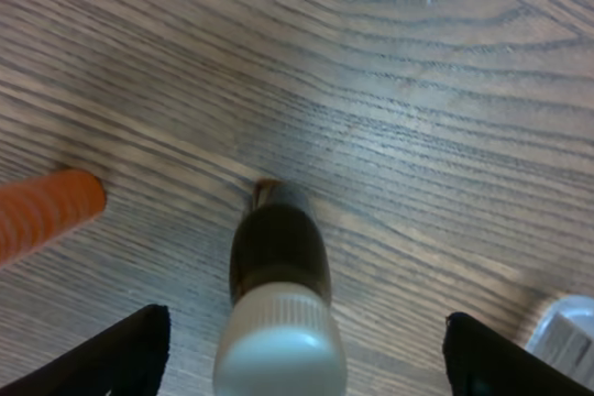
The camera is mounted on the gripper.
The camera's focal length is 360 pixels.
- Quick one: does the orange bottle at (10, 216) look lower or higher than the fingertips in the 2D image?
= higher
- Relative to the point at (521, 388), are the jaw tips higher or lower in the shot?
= higher
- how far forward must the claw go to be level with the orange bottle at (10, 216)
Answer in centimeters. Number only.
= 3.0
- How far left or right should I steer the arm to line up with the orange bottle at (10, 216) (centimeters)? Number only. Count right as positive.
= -9.5
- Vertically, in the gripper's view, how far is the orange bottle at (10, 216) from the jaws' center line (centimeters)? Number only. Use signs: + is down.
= -1.7
